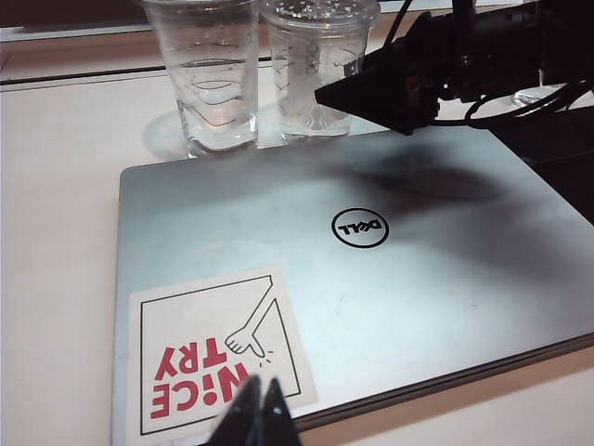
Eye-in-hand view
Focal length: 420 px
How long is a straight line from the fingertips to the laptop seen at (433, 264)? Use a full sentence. Measured at the fingertips, my distance to the laptop is 20 centimetres.
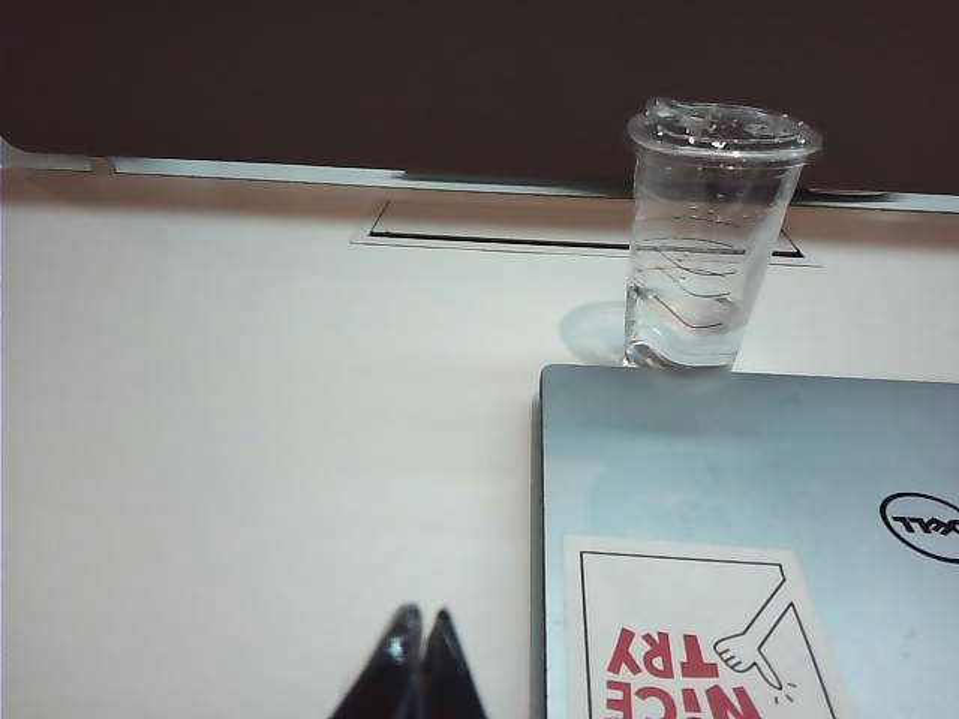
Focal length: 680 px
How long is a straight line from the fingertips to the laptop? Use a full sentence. Measured at the fingertips, my distance to the laptop is 27 centimetres.
